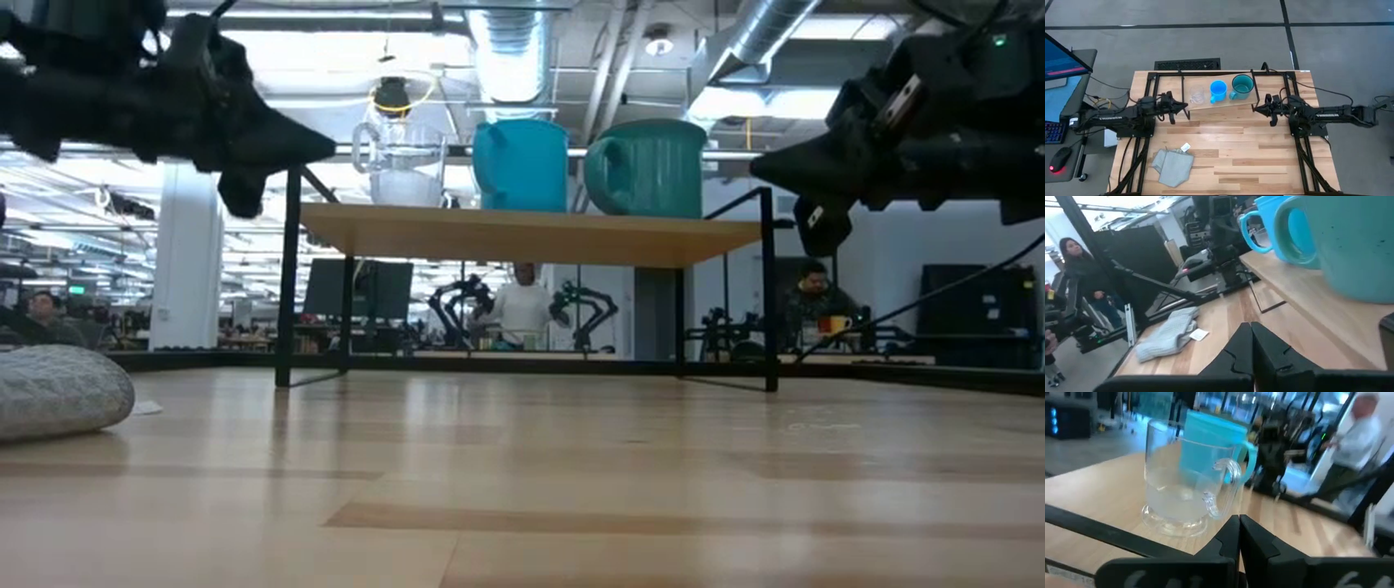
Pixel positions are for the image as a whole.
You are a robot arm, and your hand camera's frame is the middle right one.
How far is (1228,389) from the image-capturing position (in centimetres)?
3.5

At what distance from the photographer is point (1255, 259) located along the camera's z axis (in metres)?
0.372

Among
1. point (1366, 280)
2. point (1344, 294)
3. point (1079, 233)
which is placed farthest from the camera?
point (1079, 233)

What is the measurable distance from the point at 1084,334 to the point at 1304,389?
93.5 centimetres

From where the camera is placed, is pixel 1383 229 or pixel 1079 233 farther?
pixel 1079 233

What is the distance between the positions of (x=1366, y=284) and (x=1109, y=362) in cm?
331.0

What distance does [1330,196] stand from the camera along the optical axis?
0.121m

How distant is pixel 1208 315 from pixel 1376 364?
545 millimetres

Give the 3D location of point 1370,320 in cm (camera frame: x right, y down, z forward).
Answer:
(9.1, 1.6, 12.2)

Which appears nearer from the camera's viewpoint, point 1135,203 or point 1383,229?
point 1383,229

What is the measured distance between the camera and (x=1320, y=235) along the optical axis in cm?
14.4

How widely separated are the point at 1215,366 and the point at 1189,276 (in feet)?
3.327

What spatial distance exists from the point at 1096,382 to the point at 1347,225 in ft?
9.947

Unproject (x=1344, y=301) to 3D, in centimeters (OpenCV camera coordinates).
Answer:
(9.2, 0.5, 15.0)

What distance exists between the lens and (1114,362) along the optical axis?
2829 millimetres

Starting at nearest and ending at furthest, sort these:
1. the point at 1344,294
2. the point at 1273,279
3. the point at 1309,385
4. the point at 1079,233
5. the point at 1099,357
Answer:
the point at 1309,385
the point at 1344,294
the point at 1273,279
the point at 1079,233
the point at 1099,357

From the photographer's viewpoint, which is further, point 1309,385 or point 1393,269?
point 1393,269

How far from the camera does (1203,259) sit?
1.112m

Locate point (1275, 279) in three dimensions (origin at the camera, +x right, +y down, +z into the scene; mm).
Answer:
(66, -18, 245)

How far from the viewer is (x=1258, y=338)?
0.276ft

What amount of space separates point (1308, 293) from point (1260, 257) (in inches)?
7.85

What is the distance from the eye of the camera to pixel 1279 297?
526mm

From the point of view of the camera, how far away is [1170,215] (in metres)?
4.907
